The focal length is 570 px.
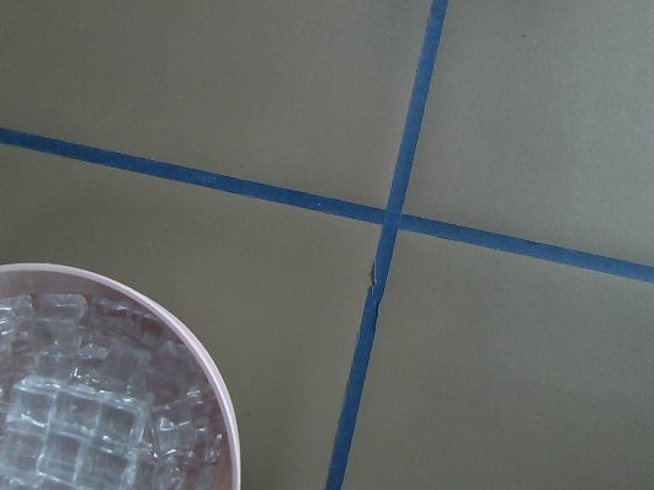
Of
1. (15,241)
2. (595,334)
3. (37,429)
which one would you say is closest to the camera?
(37,429)

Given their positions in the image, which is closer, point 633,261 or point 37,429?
point 37,429

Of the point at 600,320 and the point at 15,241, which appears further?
the point at 15,241

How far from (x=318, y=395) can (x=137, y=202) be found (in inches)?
6.68

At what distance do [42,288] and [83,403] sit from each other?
0.212 feet

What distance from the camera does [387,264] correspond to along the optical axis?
0.361m

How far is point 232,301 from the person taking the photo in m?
0.365

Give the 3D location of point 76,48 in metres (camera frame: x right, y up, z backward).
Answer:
(-0.165, 0.130, -0.379)

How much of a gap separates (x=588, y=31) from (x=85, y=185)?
1.117 feet

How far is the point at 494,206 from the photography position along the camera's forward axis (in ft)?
1.178

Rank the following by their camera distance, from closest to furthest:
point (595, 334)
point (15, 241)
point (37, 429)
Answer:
point (37, 429) → point (595, 334) → point (15, 241)

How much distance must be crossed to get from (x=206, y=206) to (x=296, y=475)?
179mm

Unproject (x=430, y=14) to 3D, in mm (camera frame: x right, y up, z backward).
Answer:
(67, 151, -367)

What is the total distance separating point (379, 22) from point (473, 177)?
0.389 ft

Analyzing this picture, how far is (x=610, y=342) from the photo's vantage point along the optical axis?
0.351 metres

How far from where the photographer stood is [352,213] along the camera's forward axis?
0.364 metres

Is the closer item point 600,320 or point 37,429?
point 37,429

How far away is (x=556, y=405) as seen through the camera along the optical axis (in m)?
0.351

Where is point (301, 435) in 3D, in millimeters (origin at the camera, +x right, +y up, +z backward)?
(-16, -119, -359)

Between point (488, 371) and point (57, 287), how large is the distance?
255mm

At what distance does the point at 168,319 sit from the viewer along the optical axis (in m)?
0.269

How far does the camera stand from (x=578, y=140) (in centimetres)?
35.8

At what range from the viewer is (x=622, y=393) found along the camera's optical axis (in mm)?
349
